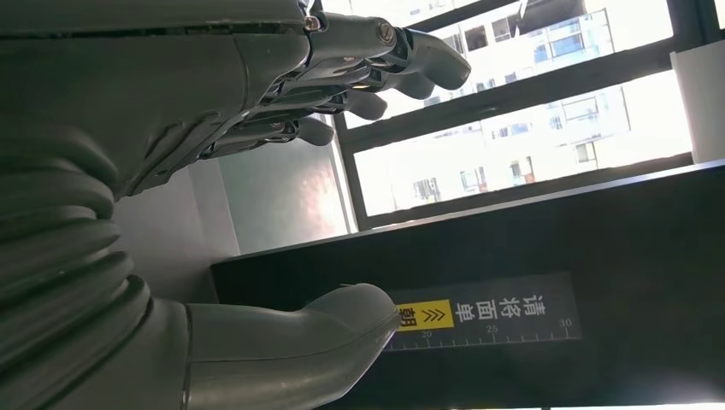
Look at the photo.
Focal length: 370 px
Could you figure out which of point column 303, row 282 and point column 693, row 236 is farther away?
Point column 303, row 282.

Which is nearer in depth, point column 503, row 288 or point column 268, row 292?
Point column 503, row 288.

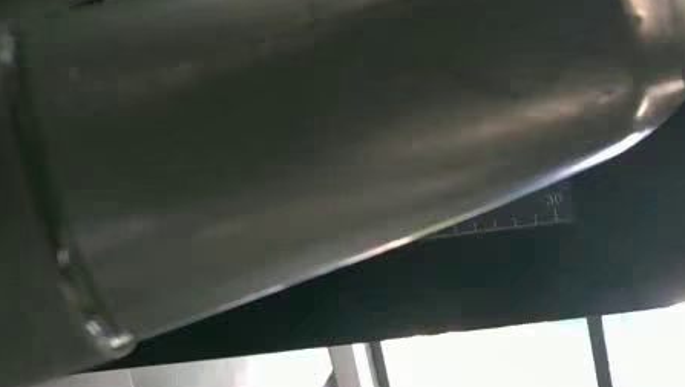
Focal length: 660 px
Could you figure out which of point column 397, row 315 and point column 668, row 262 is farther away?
Point column 397, row 315.

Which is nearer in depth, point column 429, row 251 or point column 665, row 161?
Point column 665, row 161.

